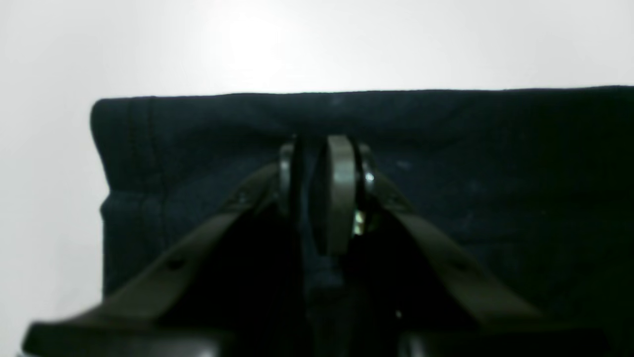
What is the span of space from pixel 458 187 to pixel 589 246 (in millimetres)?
74

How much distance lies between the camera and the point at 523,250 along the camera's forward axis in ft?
0.44

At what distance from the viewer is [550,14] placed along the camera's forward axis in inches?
5.27

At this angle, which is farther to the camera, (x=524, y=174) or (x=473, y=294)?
(x=524, y=174)

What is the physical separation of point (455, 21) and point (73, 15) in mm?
189

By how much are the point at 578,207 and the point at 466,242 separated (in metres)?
0.06

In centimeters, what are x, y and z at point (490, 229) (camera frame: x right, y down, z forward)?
(8.4, 2.4, 13.5)

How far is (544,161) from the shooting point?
132mm

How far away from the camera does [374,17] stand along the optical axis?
13.3 centimetres

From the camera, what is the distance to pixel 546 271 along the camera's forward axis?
0.14 metres

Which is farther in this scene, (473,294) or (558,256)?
(558,256)

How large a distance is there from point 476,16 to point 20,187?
9.67 inches

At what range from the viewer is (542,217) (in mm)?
135

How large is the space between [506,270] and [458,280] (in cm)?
10.3

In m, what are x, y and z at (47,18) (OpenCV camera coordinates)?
(-0.134, -0.079, 0.127)

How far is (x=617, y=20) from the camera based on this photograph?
0.439ft

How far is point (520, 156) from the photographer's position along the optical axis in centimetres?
13.2

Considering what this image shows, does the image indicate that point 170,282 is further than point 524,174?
No

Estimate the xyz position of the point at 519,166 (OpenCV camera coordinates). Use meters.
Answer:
(0.098, -0.007, 0.133)

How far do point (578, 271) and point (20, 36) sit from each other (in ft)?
0.98

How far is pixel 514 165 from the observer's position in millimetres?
133
